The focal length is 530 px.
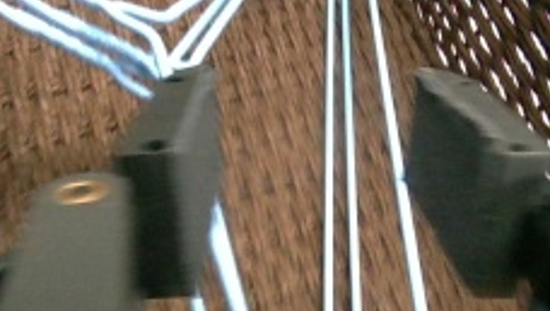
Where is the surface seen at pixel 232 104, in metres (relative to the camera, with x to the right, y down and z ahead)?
(-0.021, -0.026, 0.269)

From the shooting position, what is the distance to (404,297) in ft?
0.79

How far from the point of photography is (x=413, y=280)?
24.6 centimetres

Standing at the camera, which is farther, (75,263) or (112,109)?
(112,109)

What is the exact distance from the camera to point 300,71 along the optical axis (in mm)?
286

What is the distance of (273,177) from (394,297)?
0.262 ft

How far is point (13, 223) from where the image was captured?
0.22m

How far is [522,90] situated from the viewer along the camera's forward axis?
0.25 m

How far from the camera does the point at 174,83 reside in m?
0.11

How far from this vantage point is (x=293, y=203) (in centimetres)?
25.2

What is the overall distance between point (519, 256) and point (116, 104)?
0.691ft

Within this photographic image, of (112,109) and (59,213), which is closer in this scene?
(59,213)

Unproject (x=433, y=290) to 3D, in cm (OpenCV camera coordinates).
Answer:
(7.5, 6.4, 24.6)

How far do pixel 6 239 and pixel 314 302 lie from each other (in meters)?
0.13

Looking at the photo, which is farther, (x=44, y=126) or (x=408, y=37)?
(x=408, y=37)

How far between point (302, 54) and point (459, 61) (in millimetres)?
87

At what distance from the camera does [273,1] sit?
303 mm
